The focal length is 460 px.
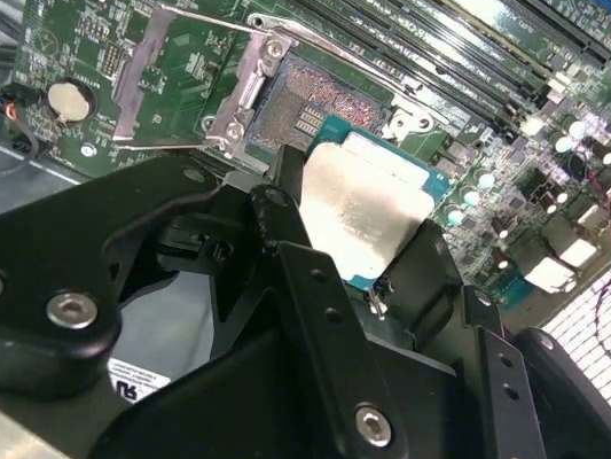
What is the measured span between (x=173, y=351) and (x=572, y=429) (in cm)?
15.9

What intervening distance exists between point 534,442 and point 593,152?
20.8 cm

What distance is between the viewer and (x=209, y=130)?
0.225 metres

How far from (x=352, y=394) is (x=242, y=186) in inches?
2.84

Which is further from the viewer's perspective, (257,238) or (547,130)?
(547,130)

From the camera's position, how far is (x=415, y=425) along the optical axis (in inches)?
2.92

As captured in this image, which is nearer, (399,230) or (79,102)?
(399,230)

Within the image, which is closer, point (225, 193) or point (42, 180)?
point (225, 193)

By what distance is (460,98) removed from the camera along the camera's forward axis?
0.220 metres

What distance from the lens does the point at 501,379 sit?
0.278 ft

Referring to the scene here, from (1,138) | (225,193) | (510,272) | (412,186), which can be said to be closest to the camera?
(225,193)

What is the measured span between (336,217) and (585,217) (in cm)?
16.9

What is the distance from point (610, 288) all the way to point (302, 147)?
17.3cm

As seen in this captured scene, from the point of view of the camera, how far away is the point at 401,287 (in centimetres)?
14.4

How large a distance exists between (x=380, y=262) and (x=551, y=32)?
0.462 feet

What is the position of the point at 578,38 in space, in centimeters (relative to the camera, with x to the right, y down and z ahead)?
(12.2, -8.5, 19.5)

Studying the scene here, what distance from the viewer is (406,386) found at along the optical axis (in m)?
0.081

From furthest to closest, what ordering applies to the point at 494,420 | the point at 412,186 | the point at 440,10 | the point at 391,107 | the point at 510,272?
the point at 510,272 → the point at 391,107 → the point at 440,10 → the point at 412,186 → the point at 494,420

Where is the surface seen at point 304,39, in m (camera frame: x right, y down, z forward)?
(0.000, -0.088, 0.210)

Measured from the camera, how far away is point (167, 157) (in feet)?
0.351

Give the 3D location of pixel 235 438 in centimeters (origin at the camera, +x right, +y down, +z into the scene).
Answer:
(-0.9, 2.8, 6.1)

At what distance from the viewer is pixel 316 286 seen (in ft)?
0.271

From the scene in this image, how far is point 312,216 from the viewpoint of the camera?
0.140 meters
